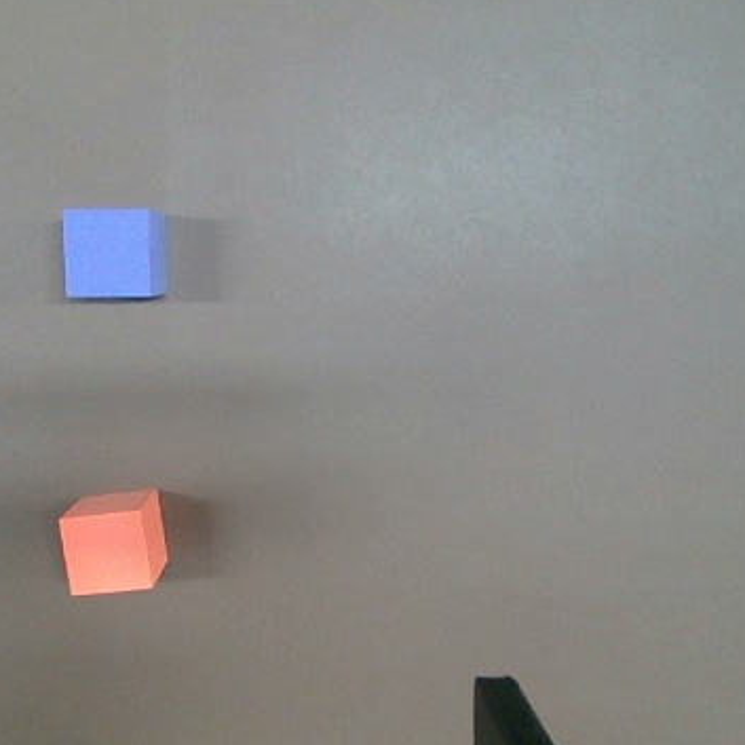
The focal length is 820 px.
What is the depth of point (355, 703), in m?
0.673
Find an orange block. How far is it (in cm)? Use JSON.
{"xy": [110, 535], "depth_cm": 59.3}
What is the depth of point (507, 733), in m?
0.128
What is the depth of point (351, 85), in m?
0.596
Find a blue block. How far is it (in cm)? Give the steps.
Pixel: (110, 245)
Opposite edges: (64, 254), (165, 250)
Size in pixels = √((165 - 64)² + (254 - 250)²) = 101 px
Real size ≈ 7.0 cm
Depth = focal length × real size / size in pixels = 820 × 7.0 / 101 = 56.8 cm
